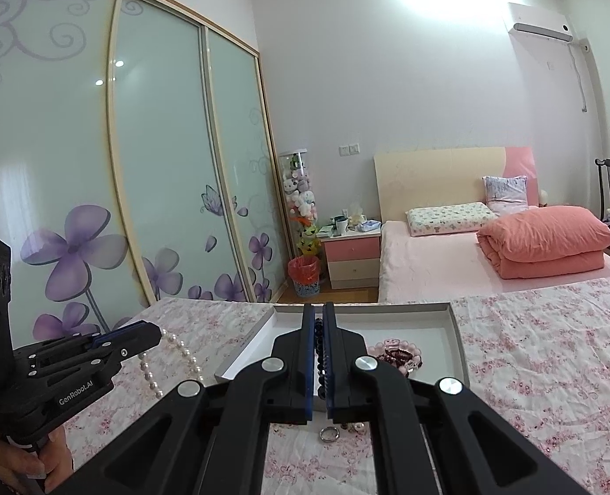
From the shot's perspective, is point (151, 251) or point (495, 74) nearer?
point (151, 251)

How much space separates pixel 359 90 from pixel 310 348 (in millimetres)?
2404

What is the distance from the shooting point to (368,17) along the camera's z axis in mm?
1735

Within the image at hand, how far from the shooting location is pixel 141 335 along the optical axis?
16.6 centimetres

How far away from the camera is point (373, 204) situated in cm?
227.6

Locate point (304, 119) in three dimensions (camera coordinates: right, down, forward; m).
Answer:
(-0.012, -1.141, 2.220)

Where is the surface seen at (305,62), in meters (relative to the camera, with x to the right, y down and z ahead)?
(-0.019, -1.682, 2.044)

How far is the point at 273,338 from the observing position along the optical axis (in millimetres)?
458

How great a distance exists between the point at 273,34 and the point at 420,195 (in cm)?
207.9

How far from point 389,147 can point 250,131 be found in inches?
45.73

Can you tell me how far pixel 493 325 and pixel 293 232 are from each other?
2.16 metres

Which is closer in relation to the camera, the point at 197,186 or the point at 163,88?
the point at 163,88

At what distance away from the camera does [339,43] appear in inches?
74.85

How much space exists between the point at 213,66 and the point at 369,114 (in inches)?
51.96

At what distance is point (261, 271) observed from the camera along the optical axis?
6.679 ft

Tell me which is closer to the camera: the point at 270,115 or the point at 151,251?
the point at 151,251

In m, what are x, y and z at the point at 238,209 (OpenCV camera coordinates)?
(-0.457, -0.255, 1.799)

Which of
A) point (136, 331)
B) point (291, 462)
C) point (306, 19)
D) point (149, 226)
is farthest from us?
point (306, 19)

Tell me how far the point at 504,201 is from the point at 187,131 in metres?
2.30

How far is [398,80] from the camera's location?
1.88m

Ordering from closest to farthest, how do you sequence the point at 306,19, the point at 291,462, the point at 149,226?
the point at 291,462 < the point at 149,226 < the point at 306,19

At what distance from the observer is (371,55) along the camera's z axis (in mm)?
1869

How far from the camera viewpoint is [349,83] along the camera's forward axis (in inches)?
79.11
